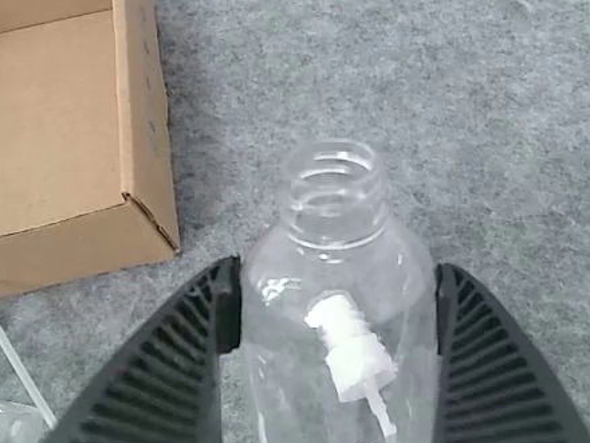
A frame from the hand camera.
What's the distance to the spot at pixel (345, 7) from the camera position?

35.5 cm

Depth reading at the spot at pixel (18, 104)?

33.5 cm

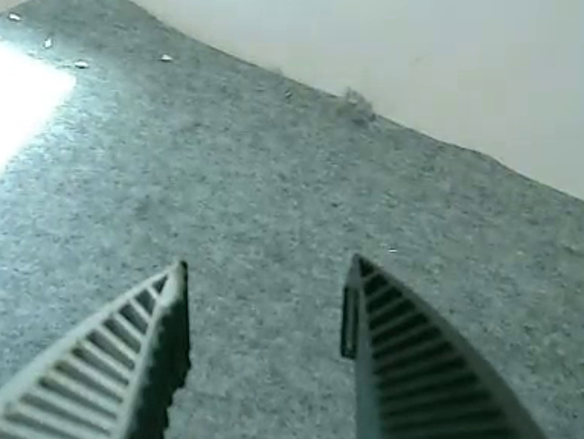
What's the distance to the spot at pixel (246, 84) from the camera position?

52.9 cm

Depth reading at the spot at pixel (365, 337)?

11.1 cm

